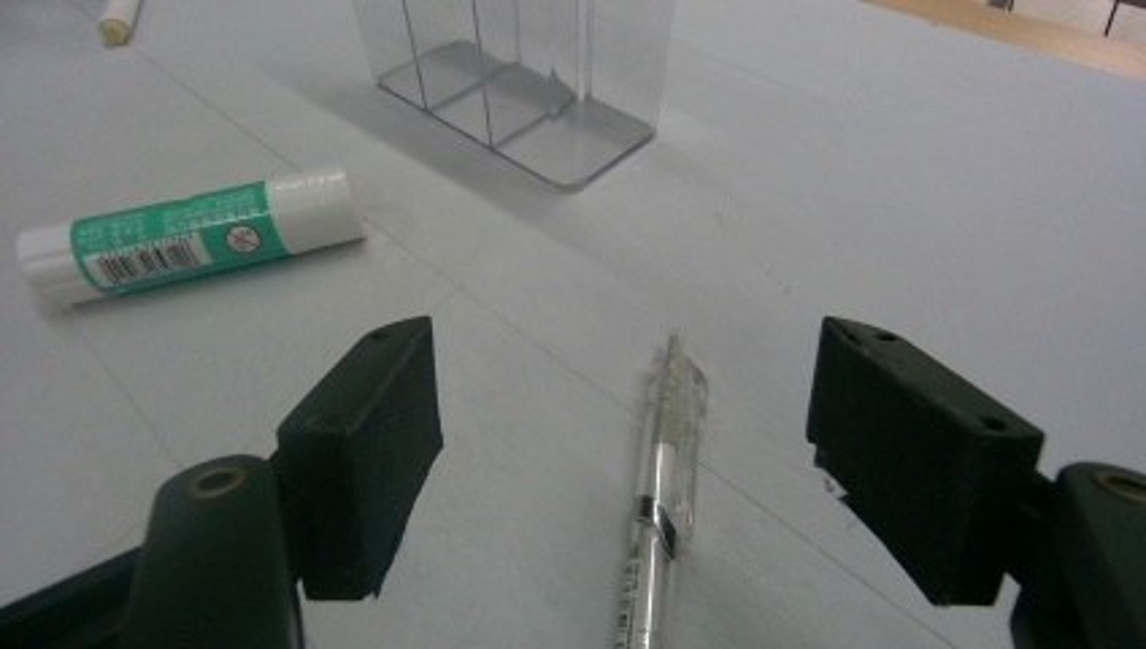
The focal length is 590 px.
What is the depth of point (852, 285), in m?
0.197
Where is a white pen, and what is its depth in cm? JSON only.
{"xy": [666, 482], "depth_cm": 15.3}
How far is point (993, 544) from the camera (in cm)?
6.8
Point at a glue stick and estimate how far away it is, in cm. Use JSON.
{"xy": [158, 244], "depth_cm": 17.8}
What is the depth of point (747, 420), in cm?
16.5
